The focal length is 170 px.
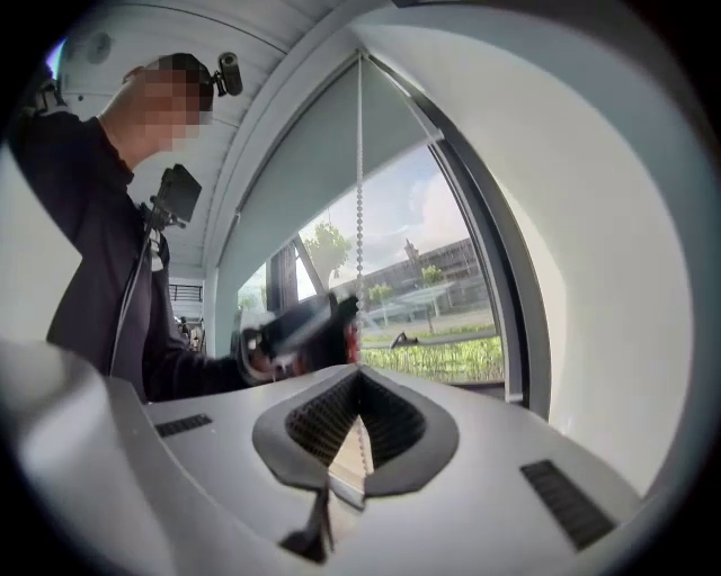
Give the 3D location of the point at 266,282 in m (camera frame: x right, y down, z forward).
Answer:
(-0.482, -0.016, 0.802)

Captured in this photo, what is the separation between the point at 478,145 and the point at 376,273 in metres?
0.571

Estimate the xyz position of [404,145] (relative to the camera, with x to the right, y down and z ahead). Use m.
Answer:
(0.113, -0.364, 0.360)

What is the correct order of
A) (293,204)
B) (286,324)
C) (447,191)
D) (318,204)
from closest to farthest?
(286,324)
(447,191)
(318,204)
(293,204)

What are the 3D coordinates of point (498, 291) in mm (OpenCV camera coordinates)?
(234, 10, 244)

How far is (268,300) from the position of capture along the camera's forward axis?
771 millimetres

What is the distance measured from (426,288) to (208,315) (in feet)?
11.698

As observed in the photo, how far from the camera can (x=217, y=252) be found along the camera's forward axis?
219.9 centimetres

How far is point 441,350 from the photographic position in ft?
1.964

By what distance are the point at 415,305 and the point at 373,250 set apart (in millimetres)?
278

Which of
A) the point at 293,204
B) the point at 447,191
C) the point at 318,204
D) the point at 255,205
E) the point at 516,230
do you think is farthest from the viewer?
the point at 255,205

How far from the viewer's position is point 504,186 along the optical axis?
0.198m

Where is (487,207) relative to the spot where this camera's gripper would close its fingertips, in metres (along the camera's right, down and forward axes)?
(0.229, -0.192, 0.138)

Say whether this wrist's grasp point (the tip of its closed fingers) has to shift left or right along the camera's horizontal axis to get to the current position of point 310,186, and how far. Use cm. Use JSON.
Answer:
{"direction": "left", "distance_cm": 20.0}

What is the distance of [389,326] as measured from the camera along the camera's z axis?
0.731 meters

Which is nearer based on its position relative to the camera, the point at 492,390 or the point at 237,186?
the point at 492,390

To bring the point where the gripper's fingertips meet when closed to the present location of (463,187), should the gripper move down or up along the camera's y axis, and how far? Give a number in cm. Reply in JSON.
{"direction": "up", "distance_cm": 24.9}

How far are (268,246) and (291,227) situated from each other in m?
0.260

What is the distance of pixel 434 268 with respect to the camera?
58.8cm

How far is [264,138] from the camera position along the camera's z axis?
0.898 meters

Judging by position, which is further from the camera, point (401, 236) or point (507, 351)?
point (401, 236)

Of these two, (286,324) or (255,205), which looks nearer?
(286,324)

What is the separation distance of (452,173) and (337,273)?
1.989ft

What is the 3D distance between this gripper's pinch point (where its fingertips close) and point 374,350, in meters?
0.731

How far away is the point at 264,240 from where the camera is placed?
35.75 inches

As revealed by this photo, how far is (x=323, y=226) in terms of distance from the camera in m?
0.790

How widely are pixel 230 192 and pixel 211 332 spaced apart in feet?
8.035
